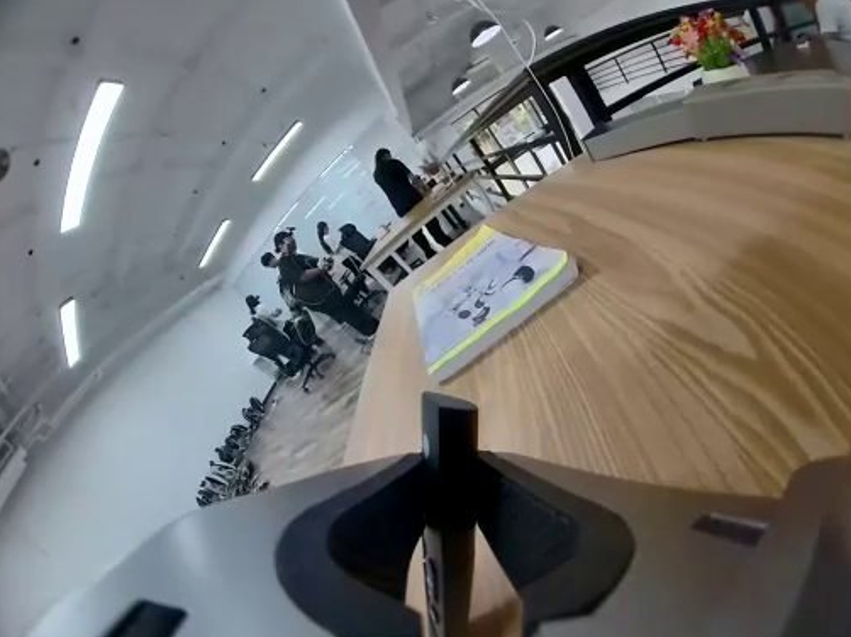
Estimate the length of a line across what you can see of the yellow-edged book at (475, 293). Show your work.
Physical size ≈ 18.7 cm
Opposite edges: (420, 336), (539, 246)
Size in pixels = √((539 − 420)² + (336 − 246)²) = 149 px
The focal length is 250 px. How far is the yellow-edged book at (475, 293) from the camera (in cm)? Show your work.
Depth = focal length × physical size / size in pixels = 250 × 18.7 / 149 = 31.4 cm
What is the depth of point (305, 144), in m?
3.94
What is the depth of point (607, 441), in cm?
12.7
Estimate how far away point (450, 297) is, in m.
0.35
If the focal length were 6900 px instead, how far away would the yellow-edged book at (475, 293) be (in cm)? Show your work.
Depth = focal length × physical size / size in pixels = 6900 × 18.7 / 149 = 866.0 cm
